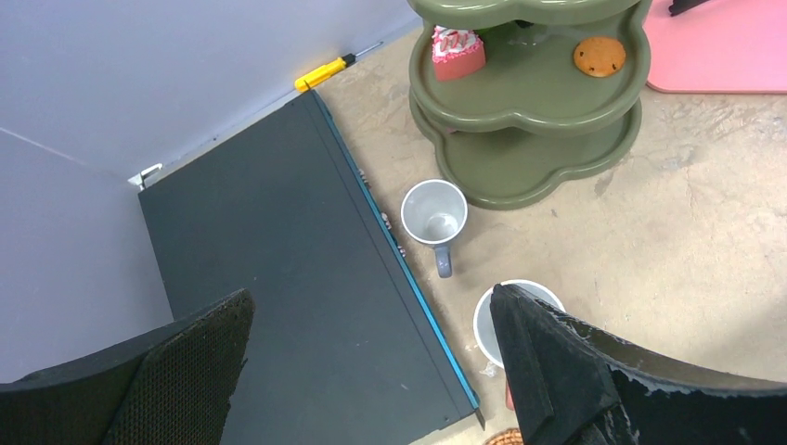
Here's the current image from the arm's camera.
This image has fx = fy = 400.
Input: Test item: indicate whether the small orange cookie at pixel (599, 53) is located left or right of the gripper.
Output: Right
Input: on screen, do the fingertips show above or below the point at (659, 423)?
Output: Above
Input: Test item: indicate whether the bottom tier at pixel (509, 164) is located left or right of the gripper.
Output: Right
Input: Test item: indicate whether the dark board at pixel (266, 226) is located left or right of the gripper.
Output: Left
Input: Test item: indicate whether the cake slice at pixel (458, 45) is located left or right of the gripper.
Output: Right
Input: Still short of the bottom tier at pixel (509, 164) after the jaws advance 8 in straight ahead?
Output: Yes
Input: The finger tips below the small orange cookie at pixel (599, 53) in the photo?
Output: Yes
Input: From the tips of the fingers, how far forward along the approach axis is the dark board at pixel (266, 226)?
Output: 25.4 cm
